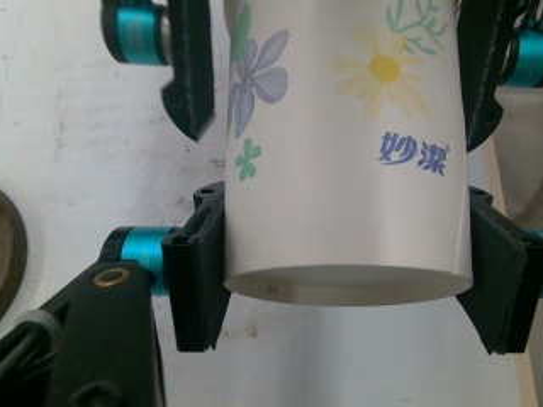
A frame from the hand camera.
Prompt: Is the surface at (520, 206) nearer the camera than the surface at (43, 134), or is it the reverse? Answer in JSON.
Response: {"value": "surface at (43, 134)"}

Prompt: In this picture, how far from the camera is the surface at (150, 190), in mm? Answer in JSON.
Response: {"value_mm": 223}

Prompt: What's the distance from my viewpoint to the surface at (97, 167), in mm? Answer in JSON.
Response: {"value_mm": 229}

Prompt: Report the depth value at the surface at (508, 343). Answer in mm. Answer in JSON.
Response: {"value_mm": 68}

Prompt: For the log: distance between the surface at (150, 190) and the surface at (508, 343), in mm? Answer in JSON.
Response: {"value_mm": 197}

